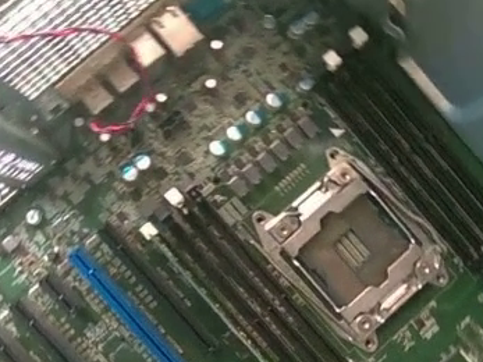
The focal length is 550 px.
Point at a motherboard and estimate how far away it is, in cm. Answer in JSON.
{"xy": [262, 235], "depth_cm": 31.1}
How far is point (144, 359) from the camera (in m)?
0.305
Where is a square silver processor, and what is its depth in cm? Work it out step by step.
Position in the image: (348, 244)
Opposite edges: (301, 195), (404, 302)
Size in the image = √((404 - 301)² + (302 - 195)²) = 149 px
True size ≈ 8.5 cm
Distance = focal length × true size / size in the image = 550 × 8.5 / 149 = 31.4 cm
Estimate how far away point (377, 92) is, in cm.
31.7
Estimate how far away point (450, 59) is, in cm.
28.3
